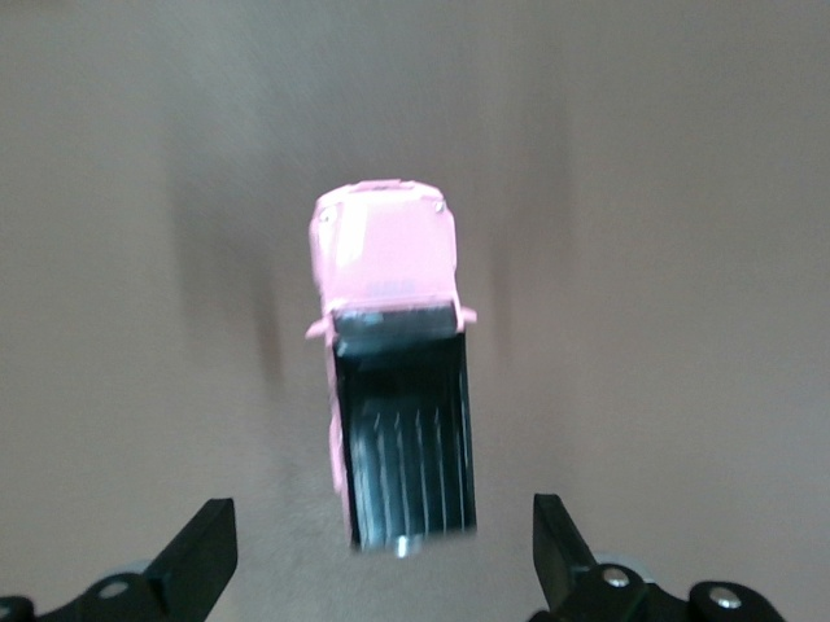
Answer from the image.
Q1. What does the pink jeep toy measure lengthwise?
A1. ~13.1cm

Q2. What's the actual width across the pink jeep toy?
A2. ~3.9cm

